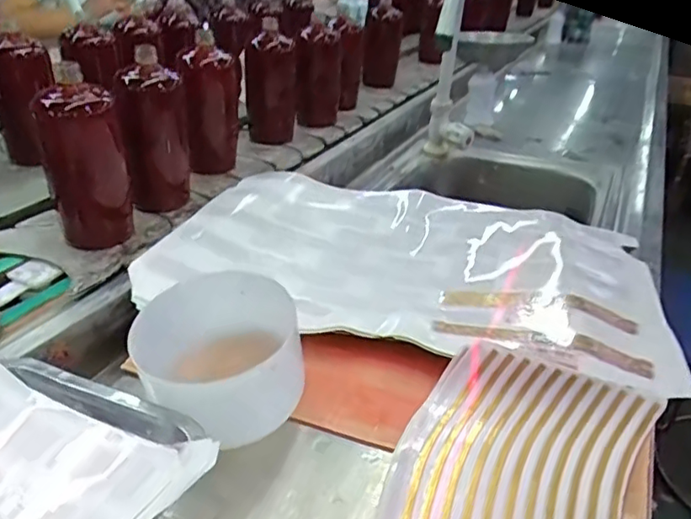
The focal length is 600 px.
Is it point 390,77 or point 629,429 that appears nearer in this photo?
point 629,429

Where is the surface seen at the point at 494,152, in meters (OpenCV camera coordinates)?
(0.294, -0.212, 1.177)

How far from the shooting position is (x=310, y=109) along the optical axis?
3.784ft

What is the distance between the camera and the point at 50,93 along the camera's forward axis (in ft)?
1.990

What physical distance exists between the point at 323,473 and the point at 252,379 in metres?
0.088

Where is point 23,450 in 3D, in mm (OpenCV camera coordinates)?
(-204, 120, 376)

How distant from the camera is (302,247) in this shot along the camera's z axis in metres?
0.708

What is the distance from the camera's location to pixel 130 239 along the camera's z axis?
690mm

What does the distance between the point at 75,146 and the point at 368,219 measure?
14.07 inches

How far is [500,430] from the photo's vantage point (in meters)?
0.447

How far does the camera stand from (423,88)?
1.569 m

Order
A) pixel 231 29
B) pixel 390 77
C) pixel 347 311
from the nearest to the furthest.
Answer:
pixel 347 311 < pixel 231 29 < pixel 390 77

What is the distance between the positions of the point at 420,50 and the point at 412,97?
532 millimetres

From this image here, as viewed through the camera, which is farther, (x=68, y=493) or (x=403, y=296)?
(x=403, y=296)

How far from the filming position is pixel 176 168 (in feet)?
2.494

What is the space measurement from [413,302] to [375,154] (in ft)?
1.789

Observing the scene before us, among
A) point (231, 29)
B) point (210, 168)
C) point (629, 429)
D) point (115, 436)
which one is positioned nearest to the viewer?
point (115, 436)

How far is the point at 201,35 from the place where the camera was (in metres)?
0.835

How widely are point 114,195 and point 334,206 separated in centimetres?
27.5

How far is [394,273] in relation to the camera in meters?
0.678

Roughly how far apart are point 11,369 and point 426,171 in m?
0.828

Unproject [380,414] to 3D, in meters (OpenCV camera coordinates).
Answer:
(0.028, 0.125, 0.478)

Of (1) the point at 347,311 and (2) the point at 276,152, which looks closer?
(1) the point at 347,311
